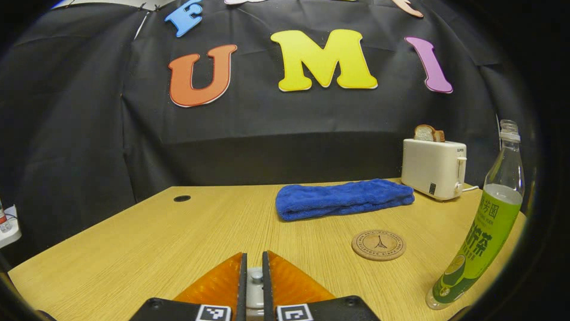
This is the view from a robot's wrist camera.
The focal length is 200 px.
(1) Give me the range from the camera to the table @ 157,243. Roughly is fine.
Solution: 0.25 m.
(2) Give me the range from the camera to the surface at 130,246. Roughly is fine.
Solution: 0.22 m.
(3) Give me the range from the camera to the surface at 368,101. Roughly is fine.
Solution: 0.57 m.
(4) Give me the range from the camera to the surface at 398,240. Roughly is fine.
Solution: 0.24 m.
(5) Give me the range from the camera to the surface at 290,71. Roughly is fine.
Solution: 0.59 m.
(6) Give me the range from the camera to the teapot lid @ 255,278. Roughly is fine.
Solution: 0.11 m.
